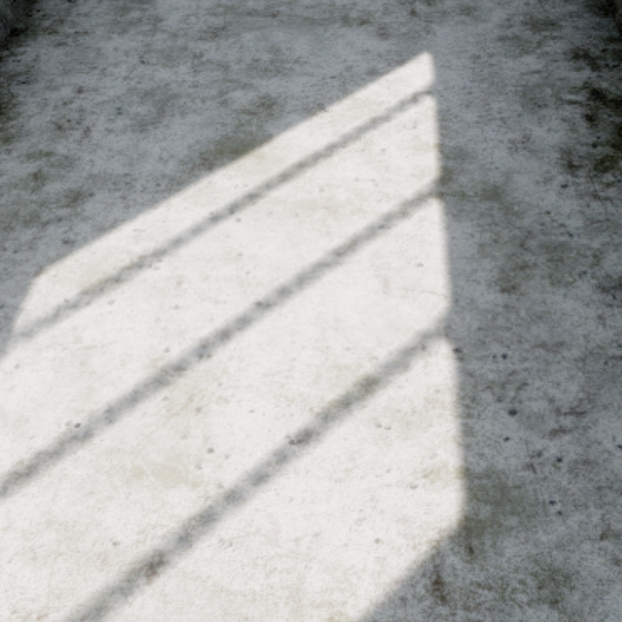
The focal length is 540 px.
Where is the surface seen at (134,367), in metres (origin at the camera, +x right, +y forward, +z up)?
(-0.60, 1.93, -0.21)

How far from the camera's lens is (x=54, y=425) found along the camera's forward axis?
1828mm

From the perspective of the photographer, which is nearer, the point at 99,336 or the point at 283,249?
the point at 99,336

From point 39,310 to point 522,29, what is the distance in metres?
2.78

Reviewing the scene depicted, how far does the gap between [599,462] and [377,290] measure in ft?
3.14

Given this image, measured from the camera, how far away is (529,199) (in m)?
2.19

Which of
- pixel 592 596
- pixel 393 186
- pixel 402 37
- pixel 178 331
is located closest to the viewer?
pixel 592 596

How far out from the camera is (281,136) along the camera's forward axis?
8.62 ft

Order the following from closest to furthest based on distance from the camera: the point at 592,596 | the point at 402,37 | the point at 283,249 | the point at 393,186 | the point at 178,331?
the point at 592,596
the point at 178,331
the point at 283,249
the point at 393,186
the point at 402,37

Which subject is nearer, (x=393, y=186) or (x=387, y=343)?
(x=387, y=343)

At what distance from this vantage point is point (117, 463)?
5.61ft

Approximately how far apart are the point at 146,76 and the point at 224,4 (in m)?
0.79

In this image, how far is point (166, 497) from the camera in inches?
63.8

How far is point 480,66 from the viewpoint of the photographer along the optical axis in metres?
2.80

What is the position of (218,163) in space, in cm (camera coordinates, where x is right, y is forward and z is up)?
(-40, 256, 65)

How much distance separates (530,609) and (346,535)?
1.73 ft

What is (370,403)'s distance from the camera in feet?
5.64

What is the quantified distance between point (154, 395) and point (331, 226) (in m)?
0.96

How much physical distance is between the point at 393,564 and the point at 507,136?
76.3 inches

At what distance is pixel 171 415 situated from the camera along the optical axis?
1.79m

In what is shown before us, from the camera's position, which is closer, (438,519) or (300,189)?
(438,519)

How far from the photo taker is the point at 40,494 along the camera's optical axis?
1685 millimetres

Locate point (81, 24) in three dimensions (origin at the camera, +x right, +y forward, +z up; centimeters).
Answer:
(-131, 347, 165)
